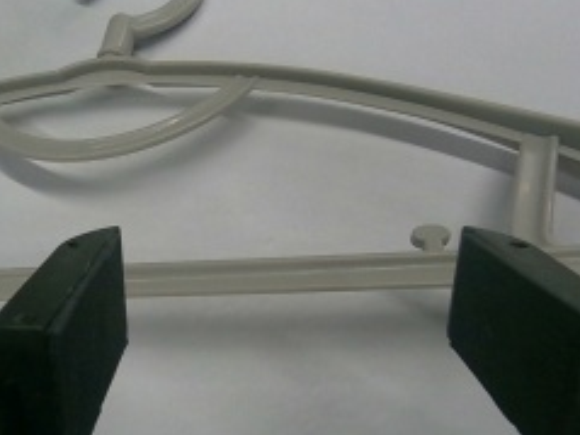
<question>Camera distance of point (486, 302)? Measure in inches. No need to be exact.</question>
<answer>4 in</answer>
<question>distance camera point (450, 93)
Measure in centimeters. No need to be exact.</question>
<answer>19 cm</answer>
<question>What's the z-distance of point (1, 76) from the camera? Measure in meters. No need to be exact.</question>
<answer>0.23 m</answer>
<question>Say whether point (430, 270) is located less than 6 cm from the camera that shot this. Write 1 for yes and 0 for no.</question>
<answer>0</answer>
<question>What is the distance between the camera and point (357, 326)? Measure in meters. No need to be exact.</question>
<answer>0.17 m</answer>
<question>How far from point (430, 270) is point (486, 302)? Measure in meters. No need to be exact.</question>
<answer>0.06 m</answer>
